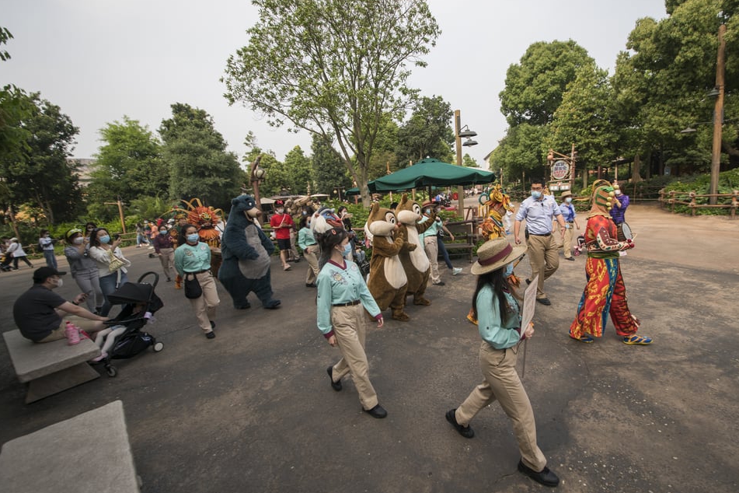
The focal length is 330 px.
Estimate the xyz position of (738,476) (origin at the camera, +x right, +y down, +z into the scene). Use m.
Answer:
(2.51, 1.56, 2.22)

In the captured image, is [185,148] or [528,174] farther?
[528,174]

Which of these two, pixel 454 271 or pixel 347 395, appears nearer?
pixel 347 395

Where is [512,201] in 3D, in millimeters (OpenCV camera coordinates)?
(13590, -4247, 31198)

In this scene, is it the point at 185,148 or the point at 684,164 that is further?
the point at 185,148

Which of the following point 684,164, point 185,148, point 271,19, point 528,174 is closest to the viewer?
point 271,19

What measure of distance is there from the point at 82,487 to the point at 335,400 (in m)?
2.00

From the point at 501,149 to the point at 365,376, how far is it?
35.1 meters

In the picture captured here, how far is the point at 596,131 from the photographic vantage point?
2251 cm

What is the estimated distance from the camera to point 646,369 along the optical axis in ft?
11.4

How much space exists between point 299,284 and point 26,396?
15.9ft

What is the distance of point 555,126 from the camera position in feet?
81.2

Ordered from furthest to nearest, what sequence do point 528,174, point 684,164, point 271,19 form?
point 528,174
point 684,164
point 271,19

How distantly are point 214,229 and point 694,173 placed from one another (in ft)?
89.8

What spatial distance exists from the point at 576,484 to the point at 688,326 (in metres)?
3.54

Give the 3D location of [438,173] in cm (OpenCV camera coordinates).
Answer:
(159, -168, 758)

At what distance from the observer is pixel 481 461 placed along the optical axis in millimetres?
2488

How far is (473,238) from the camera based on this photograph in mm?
8711

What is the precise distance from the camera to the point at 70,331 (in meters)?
3.89

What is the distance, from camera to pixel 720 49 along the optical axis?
516 inches

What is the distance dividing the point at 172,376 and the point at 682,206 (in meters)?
19.8

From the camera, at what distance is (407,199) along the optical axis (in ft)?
18.1

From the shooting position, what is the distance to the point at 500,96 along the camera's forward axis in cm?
3264
